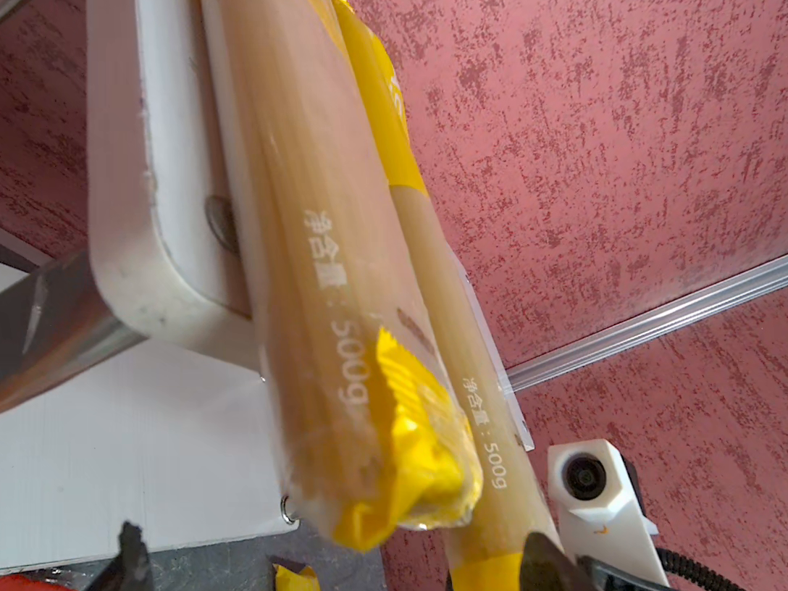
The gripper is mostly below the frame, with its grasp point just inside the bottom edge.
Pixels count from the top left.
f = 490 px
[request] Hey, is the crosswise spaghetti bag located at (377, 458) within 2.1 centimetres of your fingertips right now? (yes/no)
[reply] No
